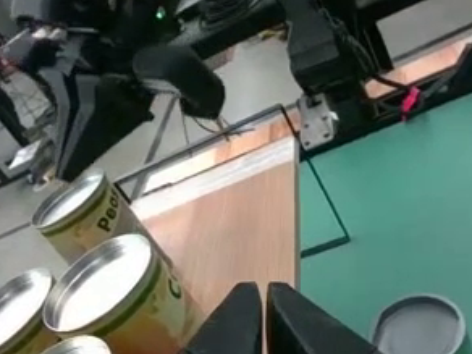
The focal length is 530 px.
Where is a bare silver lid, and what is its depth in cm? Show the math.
Location: (101, 280)
Opposite edges: (47, 325), (148, 239)
Size in the image = √((148 - 47)² + (325 - 239)²) = 133 px
Physical size ≈ 6.8 cm
Distance = focal length · physical size / size in the image = 530 · 6.8 / 133 = 27.1 cm
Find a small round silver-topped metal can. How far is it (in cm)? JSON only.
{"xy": [4, 337], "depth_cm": 27.8}
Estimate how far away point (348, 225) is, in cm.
60.0
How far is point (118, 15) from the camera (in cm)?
36.0
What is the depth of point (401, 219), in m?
0.562
